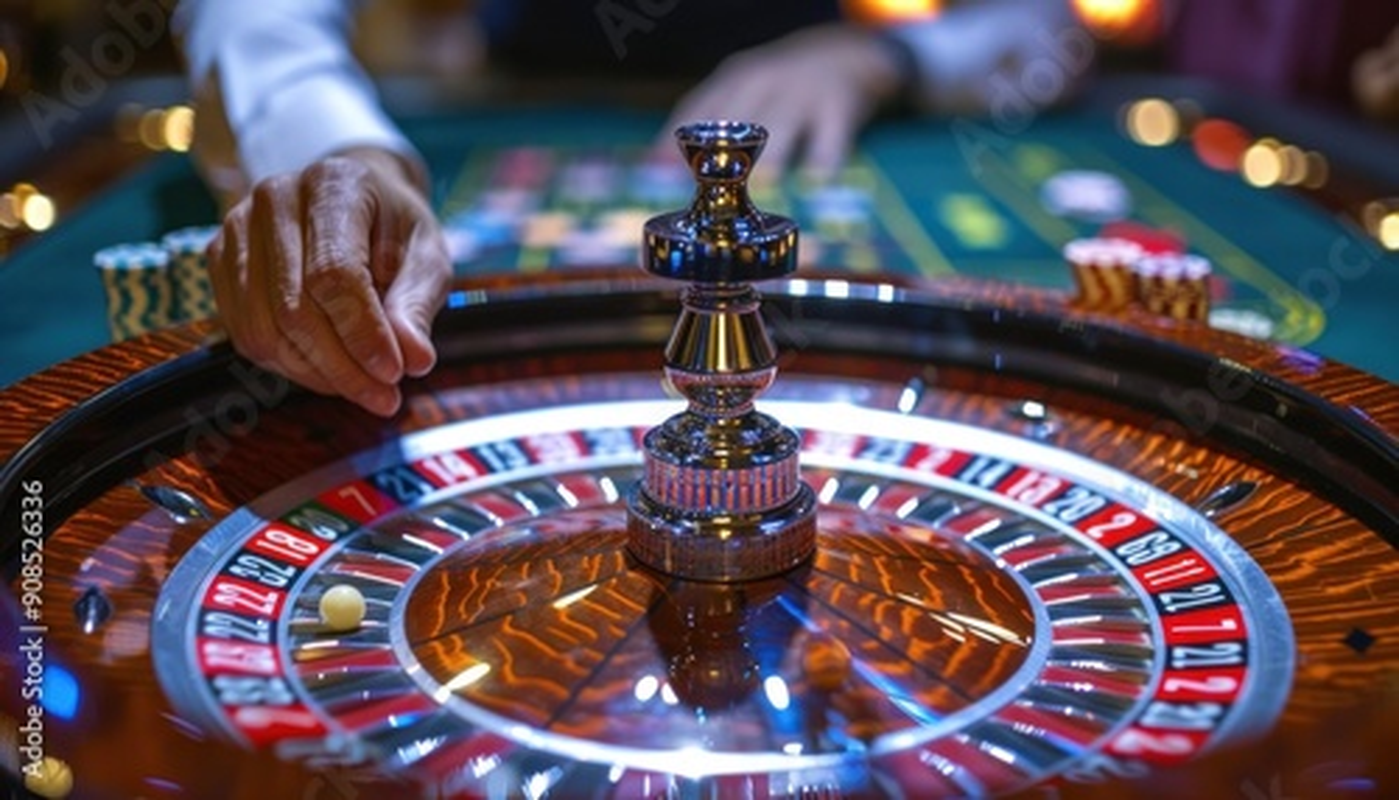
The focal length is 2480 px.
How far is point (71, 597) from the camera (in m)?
0.983
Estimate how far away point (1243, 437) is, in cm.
113.7
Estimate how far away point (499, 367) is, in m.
1.275
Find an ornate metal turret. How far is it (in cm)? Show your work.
Position in the image: (723, 376)
Endpoints: (723, 124), (723, 577)
Apparent span = 577 - 124 = 453 px
Physical span ≈ 19.0 cm
Depth = focal length · physical span / apparent span = 2480 · 19.0 / 453 = 104.0 cm
